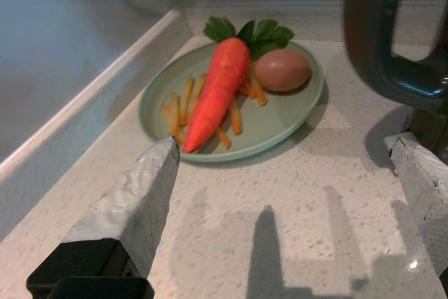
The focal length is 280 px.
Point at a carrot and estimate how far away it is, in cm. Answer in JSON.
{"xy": [216, 91], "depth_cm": 28.1}
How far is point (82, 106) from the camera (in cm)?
31.2
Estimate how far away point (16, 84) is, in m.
0.261
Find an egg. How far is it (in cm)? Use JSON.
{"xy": [282, 69], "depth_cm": 29.5}
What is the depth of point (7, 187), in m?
0.257
